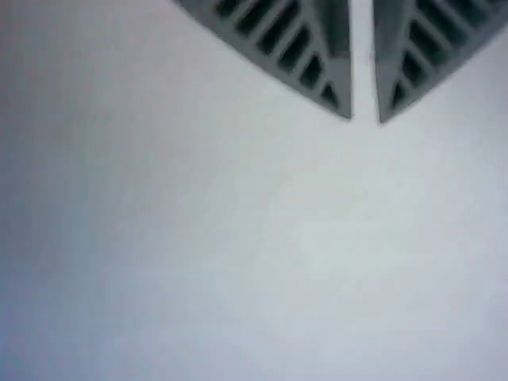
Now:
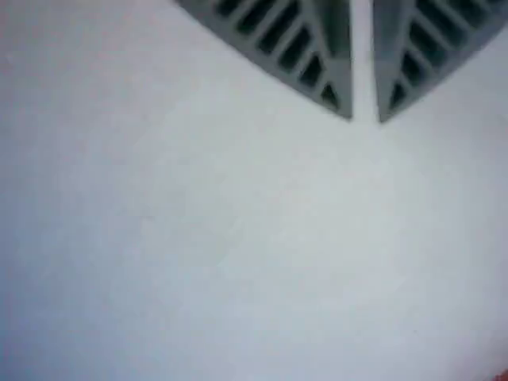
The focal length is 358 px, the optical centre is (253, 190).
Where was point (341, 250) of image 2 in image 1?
[291, 256]
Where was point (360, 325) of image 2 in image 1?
[307, 322]
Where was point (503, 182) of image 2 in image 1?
[427, 195]
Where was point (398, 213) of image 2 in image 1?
[340, 223]
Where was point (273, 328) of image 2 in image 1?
[231, 327]
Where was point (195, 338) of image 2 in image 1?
[160, 340]
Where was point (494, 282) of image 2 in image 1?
[419, 280]
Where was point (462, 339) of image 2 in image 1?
[392, 330]
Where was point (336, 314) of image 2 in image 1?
[287, 313]
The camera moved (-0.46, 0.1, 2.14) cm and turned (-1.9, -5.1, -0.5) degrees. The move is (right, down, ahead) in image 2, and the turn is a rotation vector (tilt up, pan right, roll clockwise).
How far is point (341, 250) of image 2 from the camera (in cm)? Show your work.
In image 1: (291, 256)
Lens distortion: small
Without the rotation = (291, 256) rotated by (1.9, 5.1, 0.5) degrees = (323, 245)
Disparity in x = 323 - 341 = -18 px
Pixels from centre = 323 - 253 = 70 px
Depth = (focal length · move right - pixels from centre · move ahead) / disparity = (358 · (-0.46) - 70 · 2.14) / (-18) = (-164.68 - 149.8) / (-18) = -314.48 / (-18) = 17.5 cm
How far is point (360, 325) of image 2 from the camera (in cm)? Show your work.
In image 1: (307, 322)
Lens distortion: small
Without the rotation = (307, 322) rotated by (1.9, 5.1, 0.5) degrees = (338, 311)
Disparity in x = 338 - 360 = -22 px
Pixels from centre = 338 - 253 = 85 px
Depth = (focal length · move right - pixels from centre · move ahead) / disparity = (358 · (-0.46) - 85 · 2.14) / (-22) = (-164.68 - 181.9) / (-22) = -346.58 / (-22) = 15.8 cm
